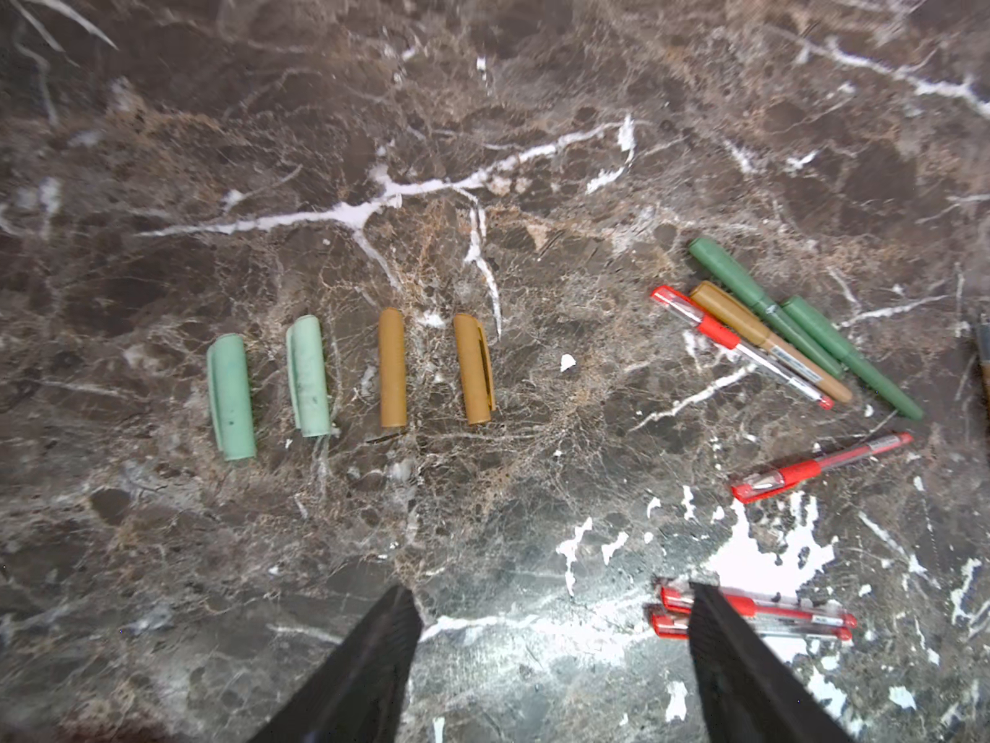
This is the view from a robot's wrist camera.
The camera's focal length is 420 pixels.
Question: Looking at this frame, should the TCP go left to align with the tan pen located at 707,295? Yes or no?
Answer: no

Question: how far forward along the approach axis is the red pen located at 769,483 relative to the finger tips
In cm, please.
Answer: 15.1 cm

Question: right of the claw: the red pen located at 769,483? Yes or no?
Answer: yes

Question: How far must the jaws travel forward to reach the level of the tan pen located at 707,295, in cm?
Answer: 19.4 cm

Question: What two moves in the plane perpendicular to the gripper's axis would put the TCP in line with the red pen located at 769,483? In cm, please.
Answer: right: 14.4 cm; down: 9.9 cm

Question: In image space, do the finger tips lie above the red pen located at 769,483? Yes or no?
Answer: no

